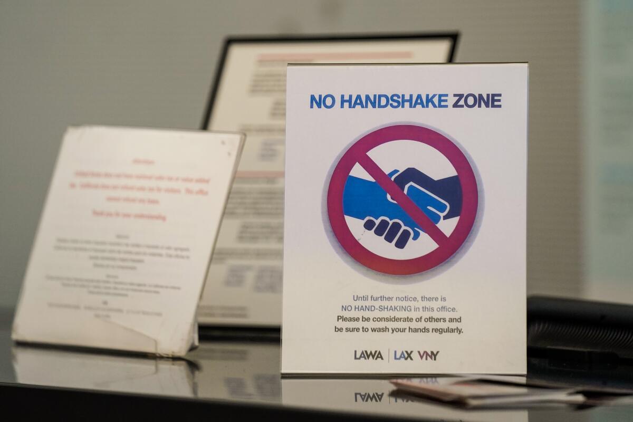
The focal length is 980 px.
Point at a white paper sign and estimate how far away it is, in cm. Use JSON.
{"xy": [405, 221], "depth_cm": 89.9}
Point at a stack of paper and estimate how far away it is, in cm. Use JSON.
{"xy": [486, 392], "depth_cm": 78.2}
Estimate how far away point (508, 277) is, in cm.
89.1
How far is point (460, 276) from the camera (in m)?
0.892
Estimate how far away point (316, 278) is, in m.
0.895
